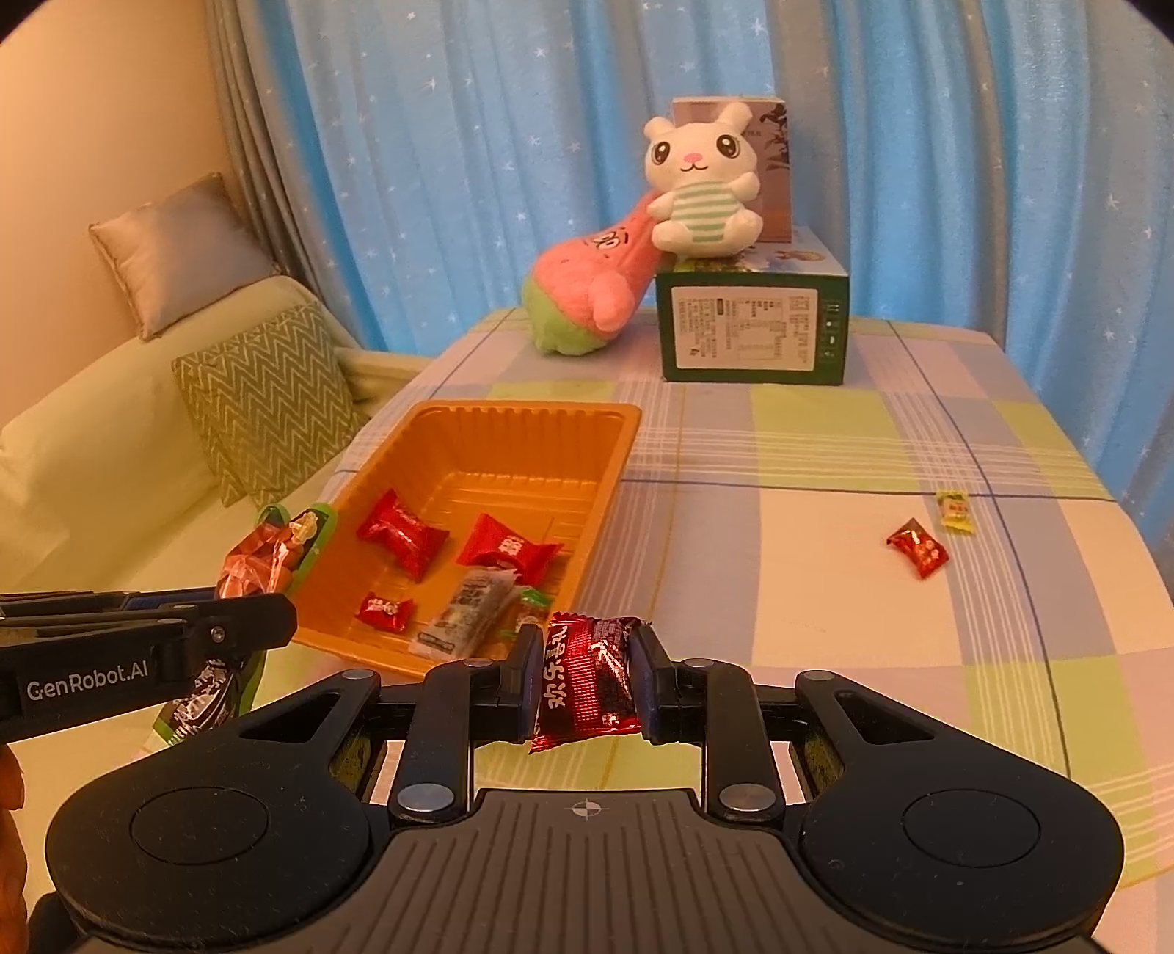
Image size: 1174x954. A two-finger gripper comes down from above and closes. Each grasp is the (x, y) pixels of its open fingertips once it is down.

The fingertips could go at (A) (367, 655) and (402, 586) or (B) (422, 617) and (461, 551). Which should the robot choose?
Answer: A

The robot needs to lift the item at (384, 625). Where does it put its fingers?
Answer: [[373, 656], [401, 587]]

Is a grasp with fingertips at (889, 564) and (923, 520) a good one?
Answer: Yes

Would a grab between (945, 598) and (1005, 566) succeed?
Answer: No

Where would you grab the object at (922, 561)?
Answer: [[890, 575], [943, 532]]

